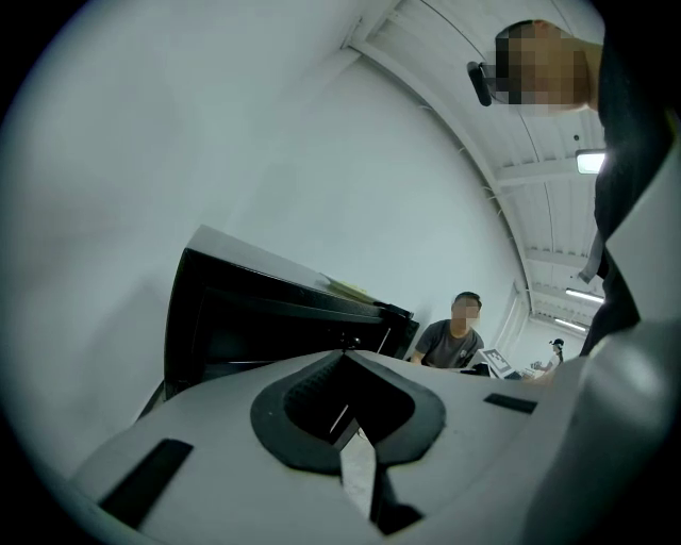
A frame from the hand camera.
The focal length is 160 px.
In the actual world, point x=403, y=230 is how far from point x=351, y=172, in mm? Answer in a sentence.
In the real scene, point x=403, y=230 and point x=351, y=172 are separated by 526 millimeters, point to point.
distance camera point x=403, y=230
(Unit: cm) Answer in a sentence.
Relative to the camera, point x=403, y=230 sits at a depth of 108 centimeters.
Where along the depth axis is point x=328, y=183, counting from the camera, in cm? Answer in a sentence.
Relative to the camera, point x=328, y=183 sits at a depth of 83 centimeters.
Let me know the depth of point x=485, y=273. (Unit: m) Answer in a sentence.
Measured from the camera, point x=485, y=273 is 1.65 meters away.
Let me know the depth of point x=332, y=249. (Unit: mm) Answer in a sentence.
Measured from the camera, point x=332, y=249 is 911 millimeters away.
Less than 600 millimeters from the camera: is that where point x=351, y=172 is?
Nope
